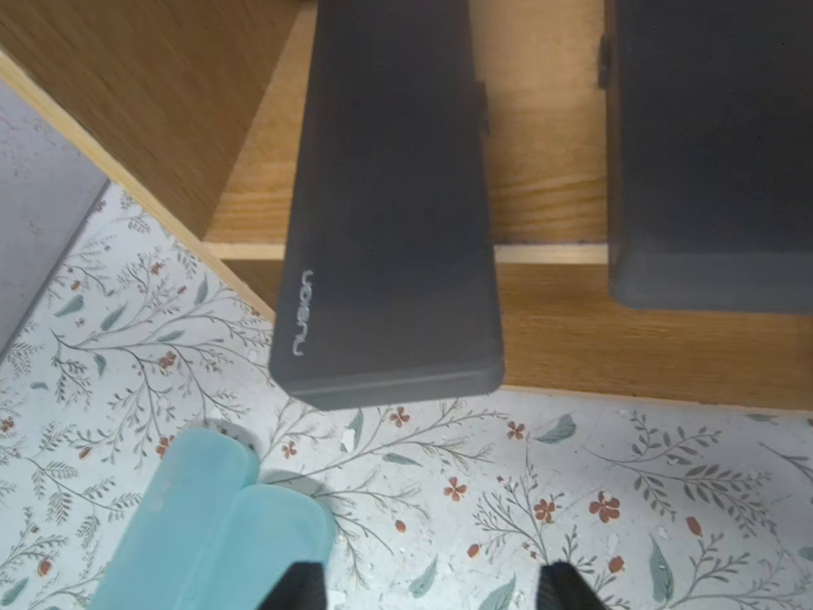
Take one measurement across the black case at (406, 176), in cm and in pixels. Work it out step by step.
Physical size: about 6.7 cm
Opposite edges: (295, 185), (484, 170)
Apparent size = sqrt((484 - 295)^2 + (185 - 170)^2) = 190 px
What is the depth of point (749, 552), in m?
0.25
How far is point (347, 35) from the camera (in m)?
0.19
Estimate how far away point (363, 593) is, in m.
0.29
